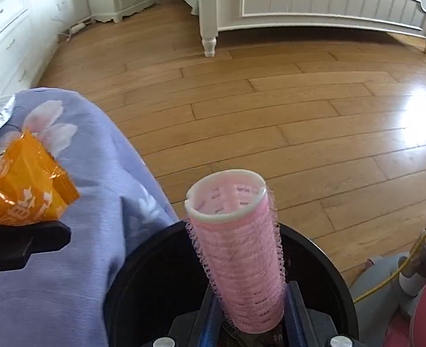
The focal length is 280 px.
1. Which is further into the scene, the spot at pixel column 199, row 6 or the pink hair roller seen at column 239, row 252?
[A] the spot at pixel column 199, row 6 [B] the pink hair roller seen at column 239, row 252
A
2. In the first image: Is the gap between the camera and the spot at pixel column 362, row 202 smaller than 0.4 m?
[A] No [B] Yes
A
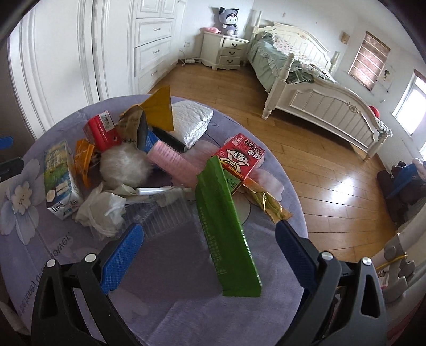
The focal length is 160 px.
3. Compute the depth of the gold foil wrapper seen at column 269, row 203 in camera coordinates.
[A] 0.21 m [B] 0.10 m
A
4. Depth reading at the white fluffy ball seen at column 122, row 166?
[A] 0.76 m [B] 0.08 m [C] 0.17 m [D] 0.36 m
C
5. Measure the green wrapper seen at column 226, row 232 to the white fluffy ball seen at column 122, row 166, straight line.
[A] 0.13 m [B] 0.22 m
A
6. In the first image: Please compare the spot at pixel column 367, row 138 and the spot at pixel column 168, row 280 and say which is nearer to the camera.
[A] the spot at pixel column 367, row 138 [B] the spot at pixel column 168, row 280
B
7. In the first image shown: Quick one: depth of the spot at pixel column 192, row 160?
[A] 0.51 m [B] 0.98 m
B
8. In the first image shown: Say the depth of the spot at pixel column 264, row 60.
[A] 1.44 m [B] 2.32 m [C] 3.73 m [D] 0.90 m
A
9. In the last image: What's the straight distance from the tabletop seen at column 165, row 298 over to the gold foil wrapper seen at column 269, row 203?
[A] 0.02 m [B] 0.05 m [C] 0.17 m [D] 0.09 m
C
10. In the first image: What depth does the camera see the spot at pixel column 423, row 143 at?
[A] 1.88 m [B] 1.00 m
B
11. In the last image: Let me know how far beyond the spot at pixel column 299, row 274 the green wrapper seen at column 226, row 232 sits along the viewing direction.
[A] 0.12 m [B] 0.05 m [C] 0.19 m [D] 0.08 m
D
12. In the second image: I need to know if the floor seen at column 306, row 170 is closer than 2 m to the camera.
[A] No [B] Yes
B
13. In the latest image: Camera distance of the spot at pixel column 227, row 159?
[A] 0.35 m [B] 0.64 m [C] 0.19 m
C
